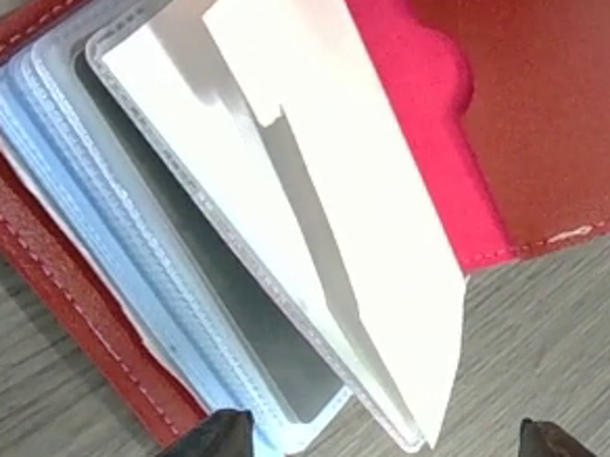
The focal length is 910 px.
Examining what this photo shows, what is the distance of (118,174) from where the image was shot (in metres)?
0.157

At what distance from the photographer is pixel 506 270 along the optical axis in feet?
0.800

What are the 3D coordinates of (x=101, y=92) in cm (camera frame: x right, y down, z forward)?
(-3.3, -2.2, 15.5)

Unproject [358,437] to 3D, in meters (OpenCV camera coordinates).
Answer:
(0.013, 0.051, 0.216)

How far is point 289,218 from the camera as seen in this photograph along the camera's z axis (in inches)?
6.05

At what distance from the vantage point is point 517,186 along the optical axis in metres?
0.202

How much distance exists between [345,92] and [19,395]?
0.271ft

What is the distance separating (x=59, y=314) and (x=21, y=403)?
1.8 cm

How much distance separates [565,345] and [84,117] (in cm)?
16.8

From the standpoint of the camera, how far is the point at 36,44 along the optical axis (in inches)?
5.98

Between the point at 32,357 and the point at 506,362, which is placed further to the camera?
the point at 506,362

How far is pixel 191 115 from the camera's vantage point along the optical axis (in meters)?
0.143

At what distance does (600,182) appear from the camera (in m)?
0.197

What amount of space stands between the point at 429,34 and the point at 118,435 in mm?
102

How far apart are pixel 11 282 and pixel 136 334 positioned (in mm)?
24

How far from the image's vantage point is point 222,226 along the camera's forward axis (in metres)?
0.149

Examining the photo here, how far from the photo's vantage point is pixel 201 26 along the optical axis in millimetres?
150

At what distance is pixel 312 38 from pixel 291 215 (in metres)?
0.038

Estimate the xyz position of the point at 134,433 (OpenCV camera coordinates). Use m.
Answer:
(-0.033, 0.040, 0.178)

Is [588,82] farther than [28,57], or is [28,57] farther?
[588,82]

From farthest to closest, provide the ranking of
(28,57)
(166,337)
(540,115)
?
(540,115), (166,337), (28,57)

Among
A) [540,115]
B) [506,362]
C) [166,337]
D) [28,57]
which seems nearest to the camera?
[28,57]

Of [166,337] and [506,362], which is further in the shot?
[506,362]
